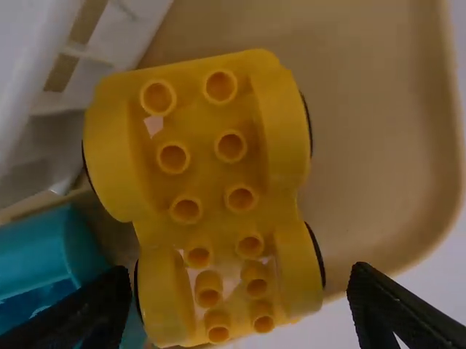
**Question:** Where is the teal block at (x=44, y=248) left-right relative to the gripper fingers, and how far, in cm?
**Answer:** Maybe 6.1 centimeters left.

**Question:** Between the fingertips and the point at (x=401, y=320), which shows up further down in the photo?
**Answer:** In the photo, the point at (x=401, y=320) appears further down.

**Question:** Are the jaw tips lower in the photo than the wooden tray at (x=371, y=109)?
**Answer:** Yes.

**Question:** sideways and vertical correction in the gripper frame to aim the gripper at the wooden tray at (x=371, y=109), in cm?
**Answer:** It's 4.8 centimeters right and 4.9 centimeters up.

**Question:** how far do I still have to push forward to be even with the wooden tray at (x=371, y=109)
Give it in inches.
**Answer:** The wooden tray at (x=371, y=109): 1.3 inches.

